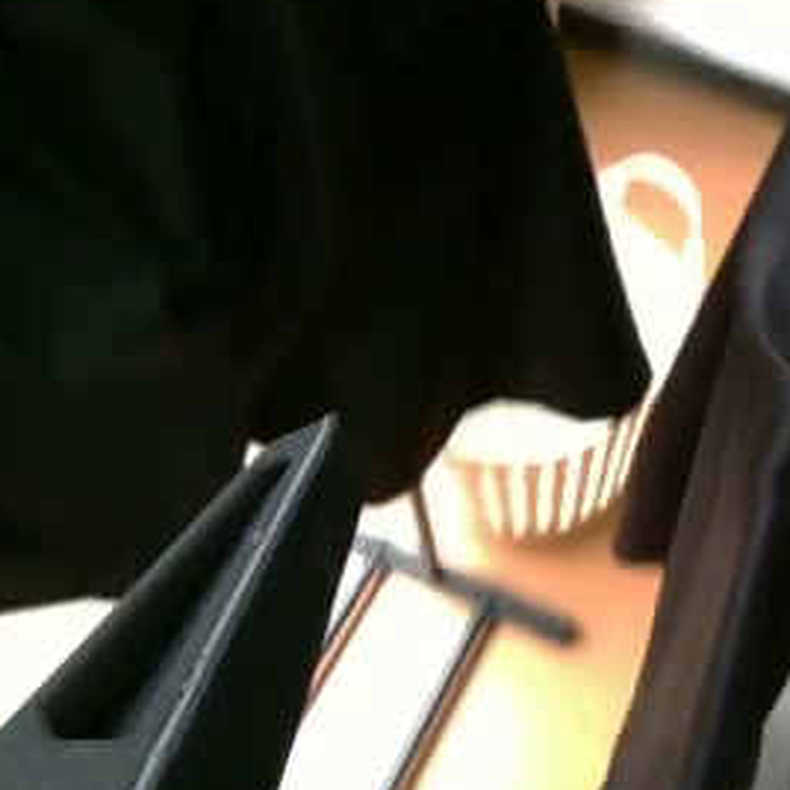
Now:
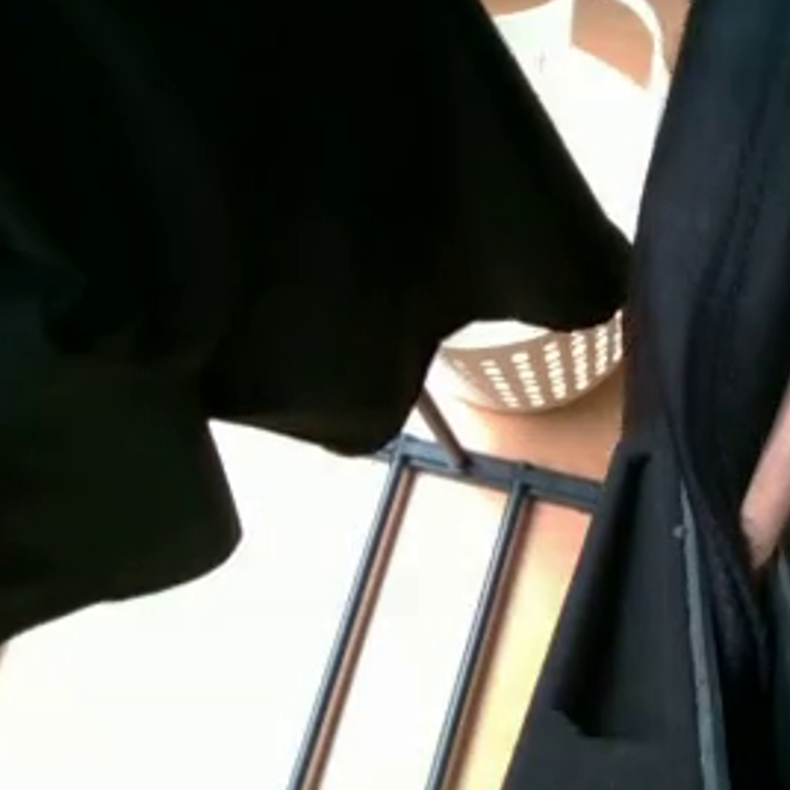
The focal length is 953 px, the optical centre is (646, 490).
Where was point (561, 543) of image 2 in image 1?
[513, 671]
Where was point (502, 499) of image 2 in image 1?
[467, 614]
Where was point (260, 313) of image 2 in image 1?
[327, 342]
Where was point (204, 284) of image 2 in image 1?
[296, 296]
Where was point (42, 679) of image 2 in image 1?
out of view
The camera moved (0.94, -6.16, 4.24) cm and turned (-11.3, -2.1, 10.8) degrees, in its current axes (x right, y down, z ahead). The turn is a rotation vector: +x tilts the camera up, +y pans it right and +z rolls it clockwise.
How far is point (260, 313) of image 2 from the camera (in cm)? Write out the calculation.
Same point in image 1: (327, 342)
Lens distortion: small
Corrected for the turn = (327, 342) rotated by (11.3, 2.1, -10.8) degrees = (311, 208)
Shift in y = 208 - 313 = -105 px
Pixels from centre = 208 - 490 = -282 px
Depth = (focal length * move down - pixels from centre * move ahead) / shift = (953 * (-6.16) - (-282) * 4.24) / (-105) = (-5870.48 - (-1195.68)) / (-105) = -4674.8 / (-105) = 44.5 cm
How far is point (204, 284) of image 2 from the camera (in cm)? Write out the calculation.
Same point in image 1: (296, 296)
Lens distortion: small
Corrected for the turn = (296, 296) rotated by (11.3, 2.1, -10.8) degrees = (268, 166)
Shift in y = 166 - 284 = -118 px
Pixels from centre = 166 - 490 = -324 px
Depth = (focal length * move down - pixels from centre * move ahead) / shift = (953 * (-6.16) - (-324) * 4.24) / (-118) = (-5870.48 - (-1373.76)) / (-118) = -4496.72 / (-118) = 38.1 cm
